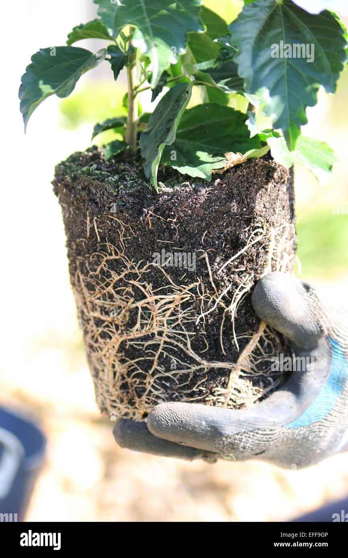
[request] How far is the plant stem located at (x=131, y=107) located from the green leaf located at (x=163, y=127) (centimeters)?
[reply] 3.4 cm
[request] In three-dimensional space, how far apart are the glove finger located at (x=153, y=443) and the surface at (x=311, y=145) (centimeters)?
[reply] 16.7 cm
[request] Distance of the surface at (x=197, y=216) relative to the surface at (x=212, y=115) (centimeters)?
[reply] 5.8 cm
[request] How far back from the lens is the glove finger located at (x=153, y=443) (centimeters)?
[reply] 31.3 cm
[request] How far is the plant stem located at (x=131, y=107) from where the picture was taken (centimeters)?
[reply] 30.4 cm
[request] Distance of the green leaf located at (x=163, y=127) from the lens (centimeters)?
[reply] 27.9 cm
